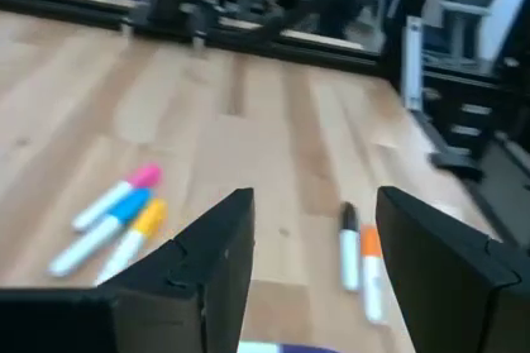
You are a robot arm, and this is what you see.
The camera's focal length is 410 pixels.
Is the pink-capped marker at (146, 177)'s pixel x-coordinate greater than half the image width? no
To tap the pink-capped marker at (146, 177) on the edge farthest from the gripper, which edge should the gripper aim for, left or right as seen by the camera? left
